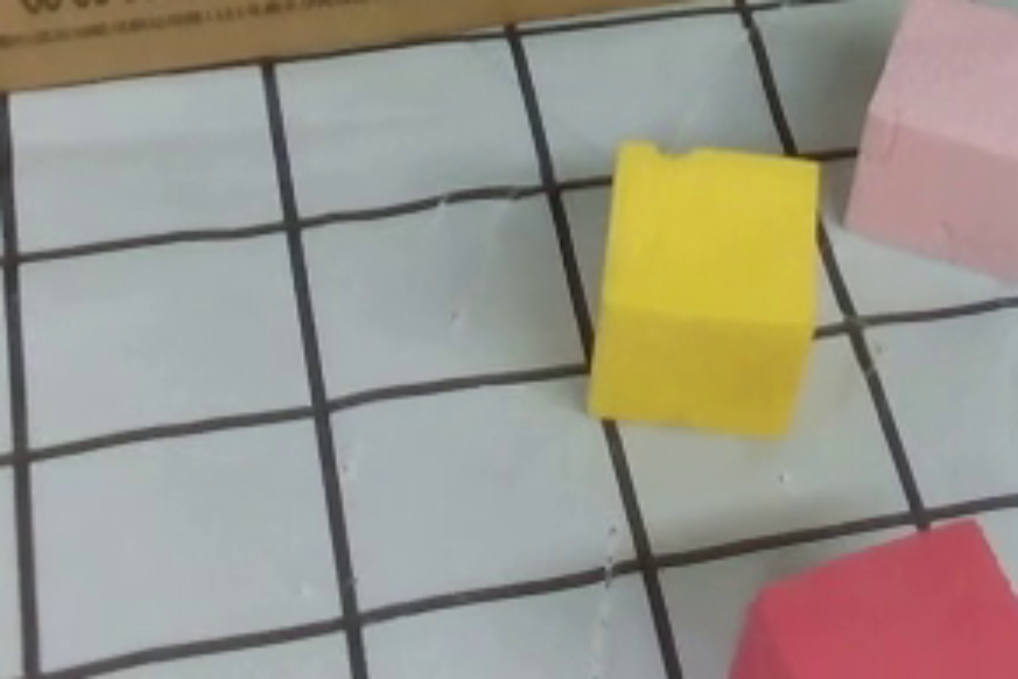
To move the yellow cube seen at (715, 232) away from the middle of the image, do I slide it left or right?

right

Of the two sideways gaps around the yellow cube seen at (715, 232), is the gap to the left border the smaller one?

no

